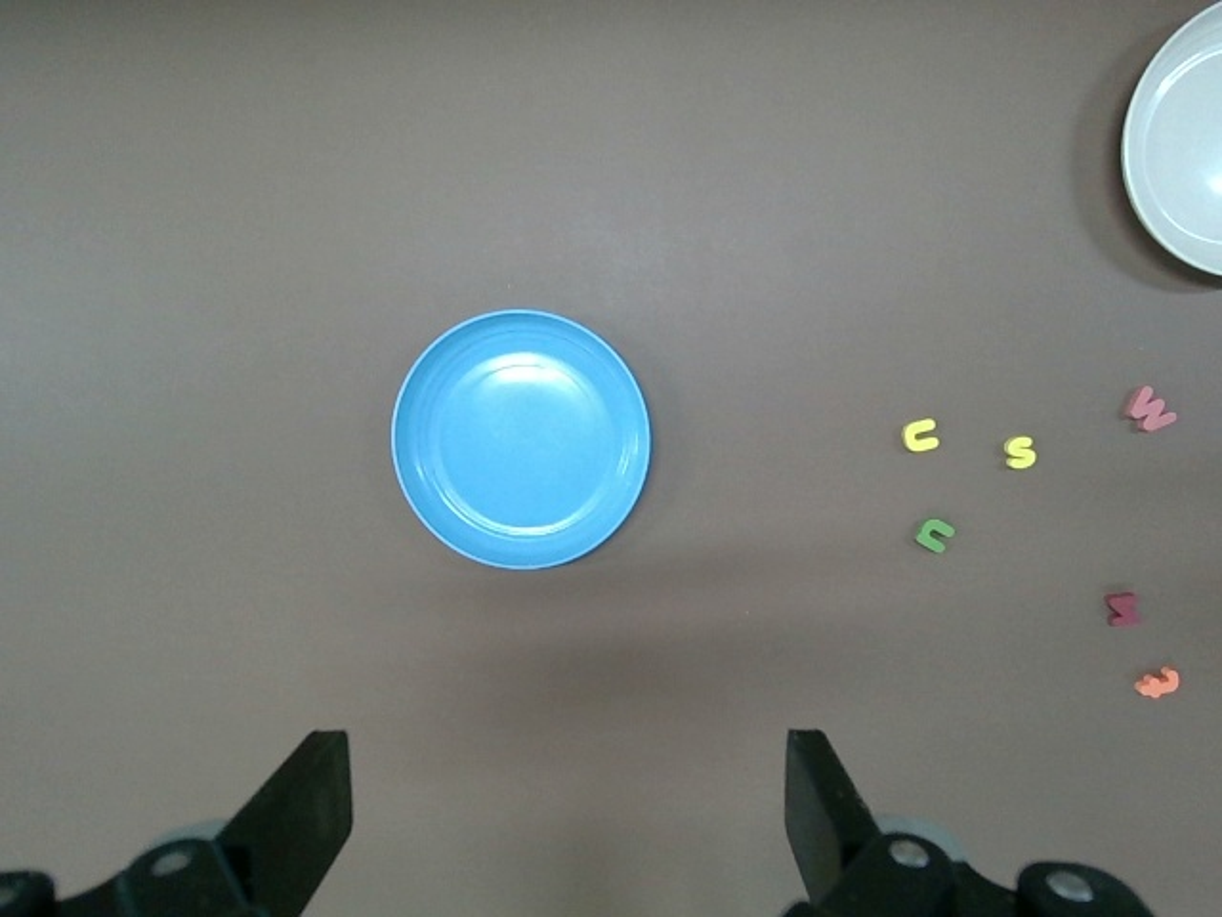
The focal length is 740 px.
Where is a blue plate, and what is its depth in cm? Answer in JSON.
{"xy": [520, 438], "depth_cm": 58.0}
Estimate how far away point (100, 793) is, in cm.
62.9
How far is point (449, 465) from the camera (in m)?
0.583
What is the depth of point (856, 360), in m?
0.570
